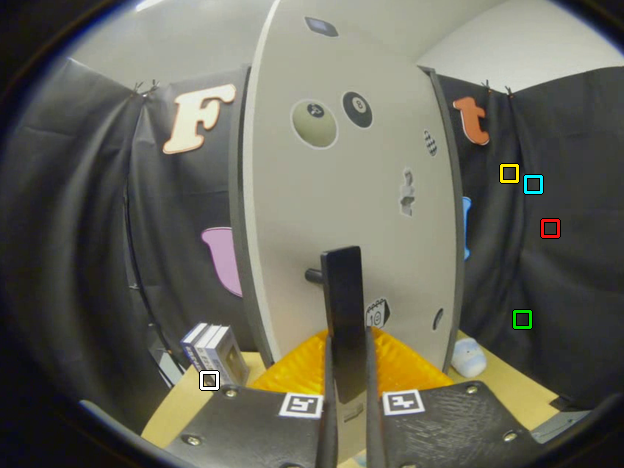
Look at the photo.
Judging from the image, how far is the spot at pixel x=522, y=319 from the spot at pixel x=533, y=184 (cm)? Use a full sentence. A straight line from the spot at pixel x=522, y=319 to the spot at pixel x=533, y=184 would be 79.5 cm long.
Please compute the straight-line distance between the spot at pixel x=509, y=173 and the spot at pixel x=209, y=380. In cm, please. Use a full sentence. The segment joining the spot at pixel x=509, y=173 and the spot at pixel x=209, y=380 has a length of 147.5 cm.
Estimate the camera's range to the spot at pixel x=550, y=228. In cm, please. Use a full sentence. The scene depth at the spot at pixel x=550, y=228 is 67.4 cm.
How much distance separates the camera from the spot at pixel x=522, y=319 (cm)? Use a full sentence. Relative to the camera, the spot at pixel x=522, y=319 sits at a depth of 80.3 cm.
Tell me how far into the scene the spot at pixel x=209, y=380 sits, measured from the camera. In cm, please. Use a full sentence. The scene depth at the spot at pixel x=209, y=380 is 53.6 cm.
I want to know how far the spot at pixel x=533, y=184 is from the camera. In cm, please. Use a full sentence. The range from the camera to the spot at pixel x=533, y=184 is 75.5 cm.
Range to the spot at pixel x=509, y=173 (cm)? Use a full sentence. Seen from the camera, the spot at pixel x=509, y=173 lies at a depth of 79.1 cm.
